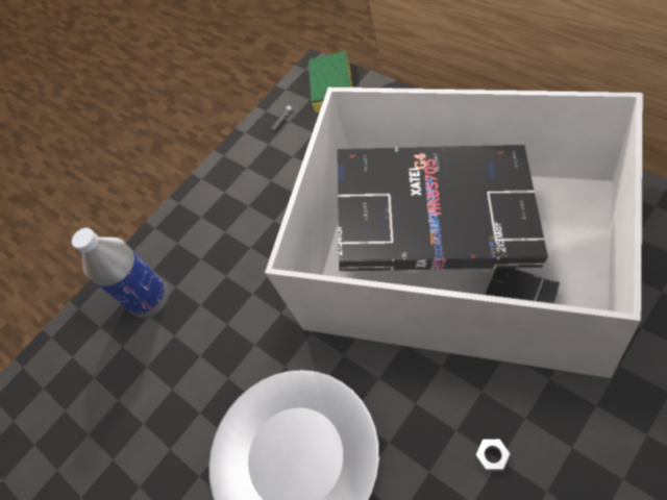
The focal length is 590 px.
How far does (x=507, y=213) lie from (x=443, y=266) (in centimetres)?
10.3

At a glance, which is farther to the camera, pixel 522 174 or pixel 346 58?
pixel 346 58

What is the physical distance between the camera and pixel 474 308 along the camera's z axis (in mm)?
636

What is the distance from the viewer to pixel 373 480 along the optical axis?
693 mm

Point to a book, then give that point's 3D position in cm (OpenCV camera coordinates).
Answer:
(438, 208), at (12.8, -5.0, 71.9)

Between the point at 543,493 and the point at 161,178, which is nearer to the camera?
the point at 543,493

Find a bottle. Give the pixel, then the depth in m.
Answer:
(121, 273), 0.809 m

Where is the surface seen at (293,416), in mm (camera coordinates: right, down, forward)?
(-53, 218, 768)

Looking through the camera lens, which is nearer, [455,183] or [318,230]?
[455,183]

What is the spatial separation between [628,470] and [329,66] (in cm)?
78.2

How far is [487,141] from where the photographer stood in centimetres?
83.4

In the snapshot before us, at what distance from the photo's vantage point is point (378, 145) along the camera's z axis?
2.962 feet

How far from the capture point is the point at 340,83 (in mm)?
1031

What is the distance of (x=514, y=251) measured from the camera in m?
0.687

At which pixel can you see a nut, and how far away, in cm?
[497, 446], 68.1 cm

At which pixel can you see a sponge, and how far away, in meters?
(327, 76), 1.048 meters

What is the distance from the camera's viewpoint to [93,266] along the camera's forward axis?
2.597ft

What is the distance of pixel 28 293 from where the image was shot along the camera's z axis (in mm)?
2221

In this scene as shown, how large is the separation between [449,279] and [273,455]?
1.092 ft

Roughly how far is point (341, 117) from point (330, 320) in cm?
30.4

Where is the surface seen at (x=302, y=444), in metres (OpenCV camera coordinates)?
(-0.039, 0.247, 0.747)
